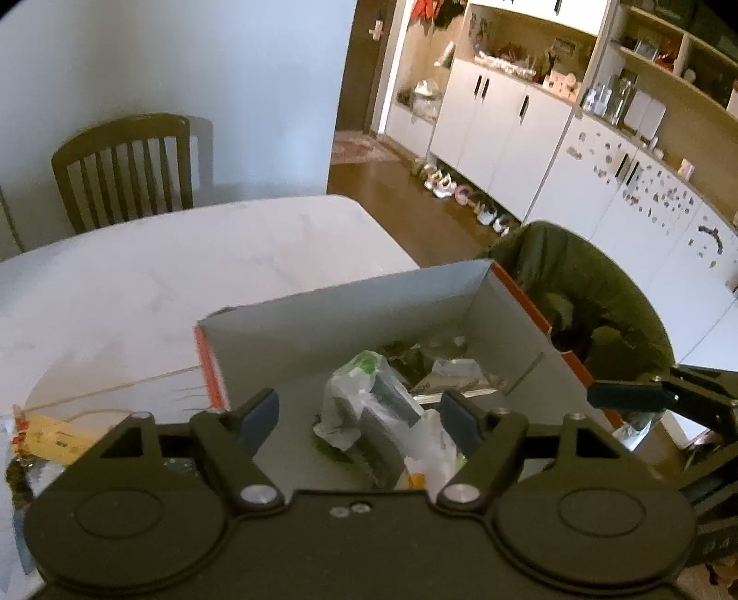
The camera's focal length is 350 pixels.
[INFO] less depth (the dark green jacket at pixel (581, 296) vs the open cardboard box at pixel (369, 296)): The open cardboard box.
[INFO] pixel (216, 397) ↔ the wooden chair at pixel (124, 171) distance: 41 inches.
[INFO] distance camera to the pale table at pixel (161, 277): 15 inches.
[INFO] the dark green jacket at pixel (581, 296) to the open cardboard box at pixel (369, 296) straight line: 21 inches.
